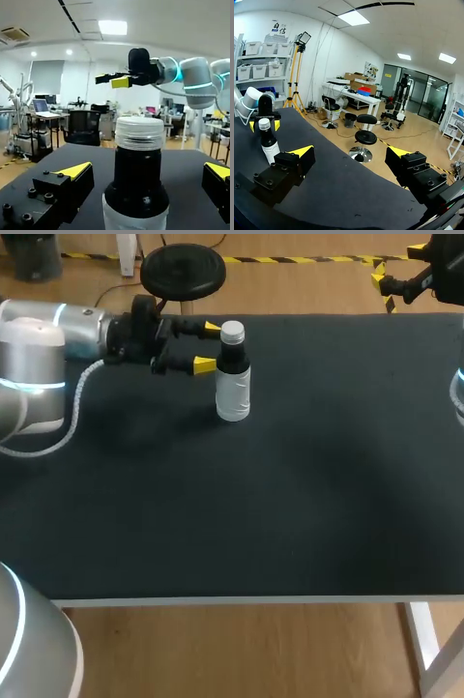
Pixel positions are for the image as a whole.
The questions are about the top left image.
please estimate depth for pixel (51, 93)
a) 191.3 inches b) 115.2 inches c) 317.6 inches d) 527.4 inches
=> a
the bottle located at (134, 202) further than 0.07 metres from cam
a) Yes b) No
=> a
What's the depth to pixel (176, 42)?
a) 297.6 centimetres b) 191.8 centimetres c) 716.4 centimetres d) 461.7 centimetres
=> a
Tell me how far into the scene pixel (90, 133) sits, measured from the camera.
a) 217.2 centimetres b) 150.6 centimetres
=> a
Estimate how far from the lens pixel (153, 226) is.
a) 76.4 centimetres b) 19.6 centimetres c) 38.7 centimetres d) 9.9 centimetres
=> d
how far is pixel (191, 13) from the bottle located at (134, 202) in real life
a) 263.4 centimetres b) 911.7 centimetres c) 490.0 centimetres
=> a
